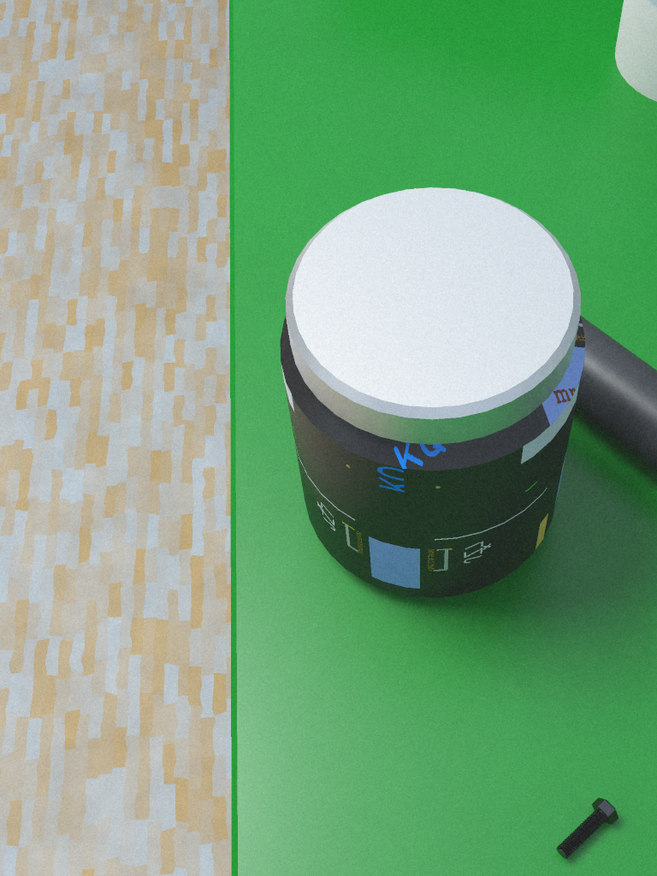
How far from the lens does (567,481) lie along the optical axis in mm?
371

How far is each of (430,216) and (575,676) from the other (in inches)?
5.41

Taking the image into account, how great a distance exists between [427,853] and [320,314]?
146mm

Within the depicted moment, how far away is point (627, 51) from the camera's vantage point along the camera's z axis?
455mm

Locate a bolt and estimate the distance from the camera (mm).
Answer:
(588,826), 310 mm

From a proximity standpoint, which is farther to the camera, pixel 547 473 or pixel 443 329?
pixel 547 473

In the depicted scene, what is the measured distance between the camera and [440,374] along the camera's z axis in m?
0.274

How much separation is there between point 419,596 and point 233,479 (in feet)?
0.244

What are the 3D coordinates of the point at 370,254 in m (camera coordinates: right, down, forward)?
(0.011, -0.046, 0.295)

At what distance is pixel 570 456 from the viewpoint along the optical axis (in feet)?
1.233

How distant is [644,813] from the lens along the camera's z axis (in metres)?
0.316

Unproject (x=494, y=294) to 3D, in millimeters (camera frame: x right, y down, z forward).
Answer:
(40, -35, 286)

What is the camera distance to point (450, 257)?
293 mm

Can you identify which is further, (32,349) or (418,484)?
(32,349)

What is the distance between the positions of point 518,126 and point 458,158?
2.9 cm

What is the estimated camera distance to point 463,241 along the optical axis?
295mm

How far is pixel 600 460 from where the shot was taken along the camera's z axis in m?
0.374

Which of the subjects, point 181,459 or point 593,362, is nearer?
point 593,362
